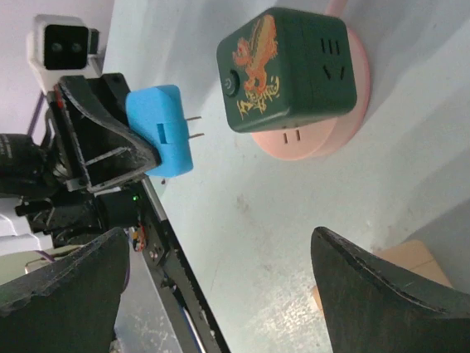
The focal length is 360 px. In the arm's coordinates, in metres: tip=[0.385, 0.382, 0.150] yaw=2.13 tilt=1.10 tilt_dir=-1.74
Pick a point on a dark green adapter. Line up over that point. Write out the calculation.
Dark green adapter: at (283, 56)
Spot straight below the gripper: (402, 185)
Error right in the picture ≈ -0.019 m
Error up in the picture ≈ 0.075 m
Picture right, in the arm's axes = (cos(yaw), sin(yaw)) = (cos(2.13), sin(2.13)) = (-0.531, 0.848)
Picture up, in the arm's axes = (-sin(yaw), cos(yaw)) = (-0.848, -0.531)
Move = error right × picture right + error up × picture up = -0.019 × (-0.531, 0.848) + 0.075 × (-0.848, -0.531) = (-0.054, -0.056) m
New position = tip + move = (0.385, 0.382) + (-0.054, -0.056) = (0.331, 0.326) m
Distance to move = √((-0.054)² + (-0.056)²) = 0.078 m
Lined up before moving (within 0.02 m)? 0.078 ≥ 0.02, so no
